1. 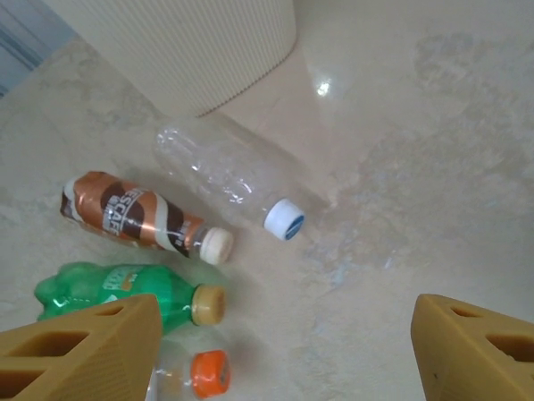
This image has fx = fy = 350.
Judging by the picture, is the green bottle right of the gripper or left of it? left
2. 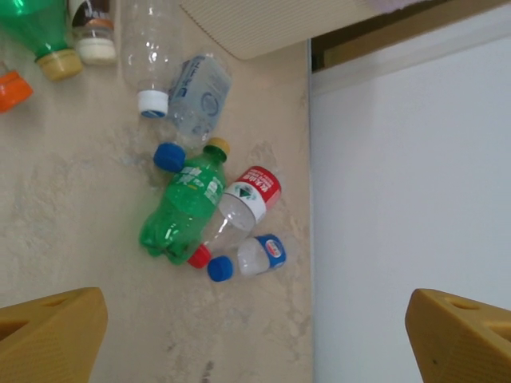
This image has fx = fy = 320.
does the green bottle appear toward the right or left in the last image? left
